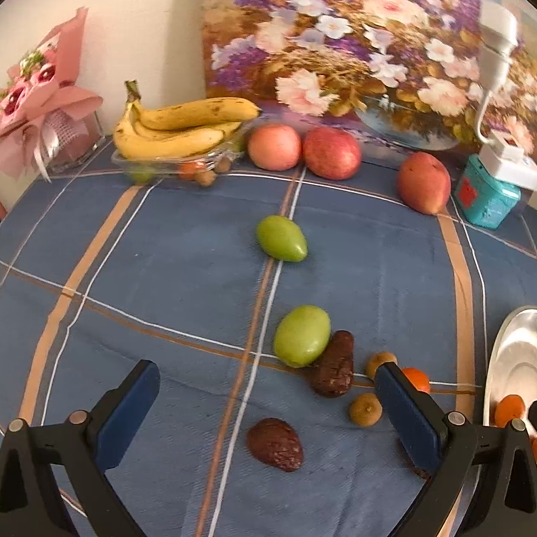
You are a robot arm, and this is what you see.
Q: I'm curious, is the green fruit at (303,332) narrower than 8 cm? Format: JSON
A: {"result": true}
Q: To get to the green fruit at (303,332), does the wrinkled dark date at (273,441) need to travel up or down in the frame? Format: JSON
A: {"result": "up"}
